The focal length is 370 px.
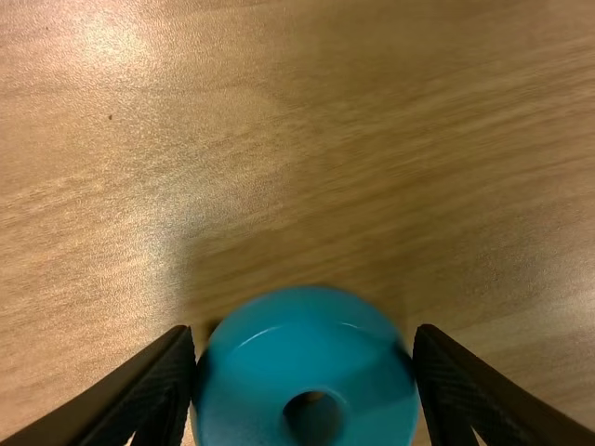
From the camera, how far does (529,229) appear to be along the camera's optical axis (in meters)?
0.109

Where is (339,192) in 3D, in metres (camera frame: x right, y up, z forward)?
(0.011, 0.008, 0.102)

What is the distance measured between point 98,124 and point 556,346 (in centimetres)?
15.3

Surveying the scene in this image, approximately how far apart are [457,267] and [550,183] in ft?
0.120

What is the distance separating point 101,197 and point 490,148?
0.359 feet

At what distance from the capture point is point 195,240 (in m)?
0.102

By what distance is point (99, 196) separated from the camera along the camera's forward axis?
98 mm

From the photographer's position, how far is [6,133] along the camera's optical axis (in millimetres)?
93

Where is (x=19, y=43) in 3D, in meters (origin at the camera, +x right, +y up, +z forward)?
(-0.070, 0.044, 0.090)

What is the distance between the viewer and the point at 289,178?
0.101m

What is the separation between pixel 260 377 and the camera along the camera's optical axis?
0.288ft

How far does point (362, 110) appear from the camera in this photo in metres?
0.099

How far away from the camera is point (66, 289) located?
102 millimetres

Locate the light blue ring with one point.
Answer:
(247, 381)
